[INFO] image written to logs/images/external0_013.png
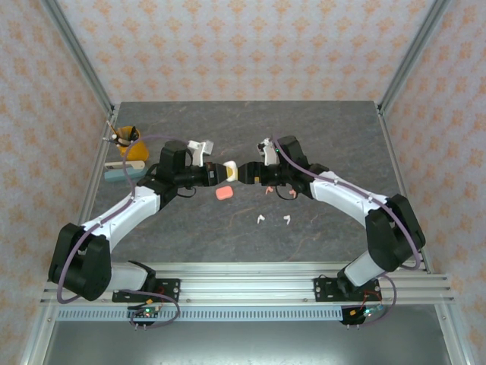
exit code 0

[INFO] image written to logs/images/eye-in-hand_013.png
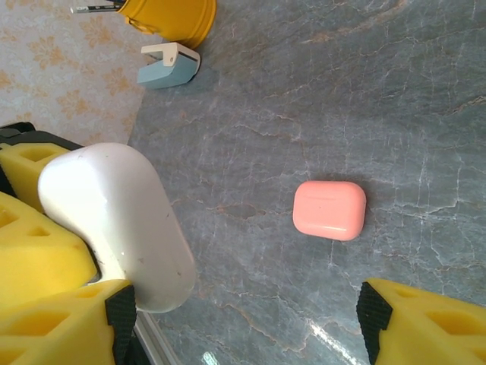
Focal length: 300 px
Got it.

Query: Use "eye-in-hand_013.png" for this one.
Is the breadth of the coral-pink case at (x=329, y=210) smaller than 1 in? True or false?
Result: false
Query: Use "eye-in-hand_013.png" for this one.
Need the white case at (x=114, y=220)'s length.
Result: ~2.3 in
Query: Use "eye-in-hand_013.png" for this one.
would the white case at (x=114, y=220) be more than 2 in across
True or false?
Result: false
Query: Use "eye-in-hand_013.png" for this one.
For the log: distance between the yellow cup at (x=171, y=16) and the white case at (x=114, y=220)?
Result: ~16.1 in
